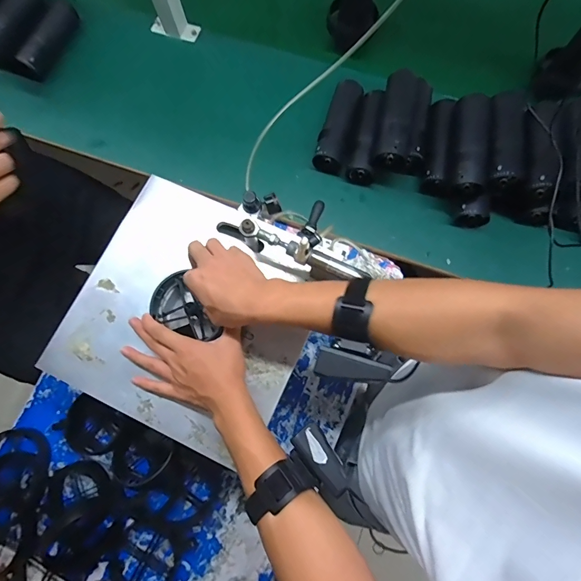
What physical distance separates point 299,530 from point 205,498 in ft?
1.007

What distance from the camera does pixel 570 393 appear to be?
23.6cm

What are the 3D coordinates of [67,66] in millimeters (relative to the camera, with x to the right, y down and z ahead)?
(-452, -453, 723)

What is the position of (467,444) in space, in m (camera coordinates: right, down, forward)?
(0.142, 0.124, 0.287)

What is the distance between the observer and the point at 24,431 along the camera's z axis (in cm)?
58.4

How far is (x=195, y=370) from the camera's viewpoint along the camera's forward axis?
0.402m

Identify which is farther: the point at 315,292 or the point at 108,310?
the point at 108,310

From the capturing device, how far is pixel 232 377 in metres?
0.398

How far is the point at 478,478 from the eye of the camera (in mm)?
266

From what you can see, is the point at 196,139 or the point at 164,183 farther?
the point at 196,139

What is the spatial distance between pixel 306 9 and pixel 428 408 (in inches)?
41.89

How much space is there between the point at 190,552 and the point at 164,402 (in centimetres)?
27.6

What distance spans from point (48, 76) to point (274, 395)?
2.621 feet

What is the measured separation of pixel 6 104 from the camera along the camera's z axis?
0.730 meters

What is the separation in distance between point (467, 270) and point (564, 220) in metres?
0.168

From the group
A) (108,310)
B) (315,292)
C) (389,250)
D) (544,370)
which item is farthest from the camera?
(389,250)

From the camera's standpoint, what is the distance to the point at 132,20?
29.20 inches

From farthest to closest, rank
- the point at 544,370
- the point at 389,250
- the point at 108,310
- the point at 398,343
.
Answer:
the point at 389,250
the point at 108,310
the point at 398,343
the point at 544,370

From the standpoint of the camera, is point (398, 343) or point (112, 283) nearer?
point (398, 343)

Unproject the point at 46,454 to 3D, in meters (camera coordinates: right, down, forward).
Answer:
(-0.390, 0.263, 0.571)

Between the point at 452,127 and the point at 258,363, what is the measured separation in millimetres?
506

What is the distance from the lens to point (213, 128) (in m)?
0.640

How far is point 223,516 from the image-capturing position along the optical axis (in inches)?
21.82
